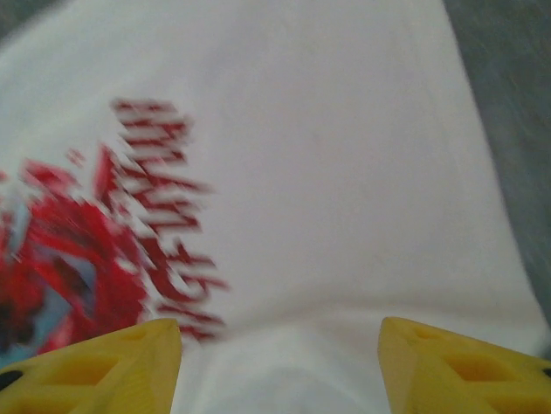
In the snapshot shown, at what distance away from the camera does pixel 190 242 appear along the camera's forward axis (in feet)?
0.80

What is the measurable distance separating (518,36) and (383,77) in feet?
0.23

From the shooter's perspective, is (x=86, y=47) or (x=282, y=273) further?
(x=86, y=47)

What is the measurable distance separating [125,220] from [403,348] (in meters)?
0.23

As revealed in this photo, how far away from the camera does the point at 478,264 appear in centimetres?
18.5

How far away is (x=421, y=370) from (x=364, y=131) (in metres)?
0.16

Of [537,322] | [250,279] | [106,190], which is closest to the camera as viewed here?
[537,322]

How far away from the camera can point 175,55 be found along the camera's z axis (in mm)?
251

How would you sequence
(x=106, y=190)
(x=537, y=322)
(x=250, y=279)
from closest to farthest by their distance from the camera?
1. (x=537, y=322)
2. (x=250, y=279)
3. (x=106, y=190)

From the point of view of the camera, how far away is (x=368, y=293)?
20.3cm

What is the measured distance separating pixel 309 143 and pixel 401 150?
5.6 cm

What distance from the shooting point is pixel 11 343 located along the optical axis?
293 millimetres

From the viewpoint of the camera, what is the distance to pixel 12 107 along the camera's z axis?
30.7cm

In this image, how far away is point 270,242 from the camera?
224 millimetres

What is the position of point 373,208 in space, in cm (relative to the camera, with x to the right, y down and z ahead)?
(5.8, 0.1, 20.3)

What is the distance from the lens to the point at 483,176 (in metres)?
0.18

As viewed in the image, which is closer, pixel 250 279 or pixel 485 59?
pixel 485 59

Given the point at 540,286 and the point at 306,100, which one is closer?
the point at 540,286

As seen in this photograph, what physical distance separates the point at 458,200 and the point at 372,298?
7.4cm

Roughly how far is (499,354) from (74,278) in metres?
0.29

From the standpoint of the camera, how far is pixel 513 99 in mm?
181

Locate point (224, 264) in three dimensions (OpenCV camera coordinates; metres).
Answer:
(-0.035, 0.039, 0.234)

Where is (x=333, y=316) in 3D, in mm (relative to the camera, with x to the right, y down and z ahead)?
(35, 67, 210)
